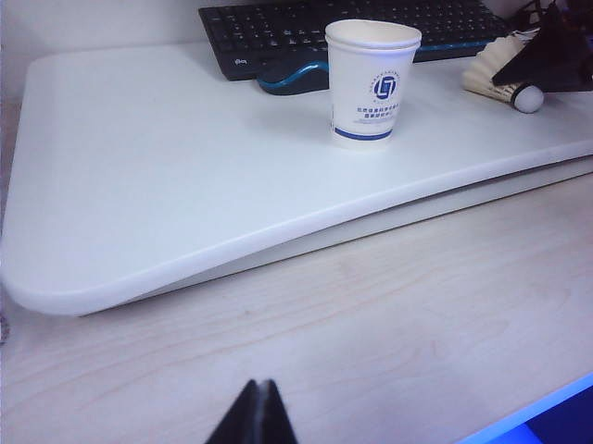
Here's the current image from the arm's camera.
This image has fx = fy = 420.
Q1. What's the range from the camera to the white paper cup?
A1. 30.1 centimetres from the camera.

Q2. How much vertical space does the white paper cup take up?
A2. I'd say 8.9 centimetres.

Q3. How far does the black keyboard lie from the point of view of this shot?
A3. It's about 49.7 centimetres away.

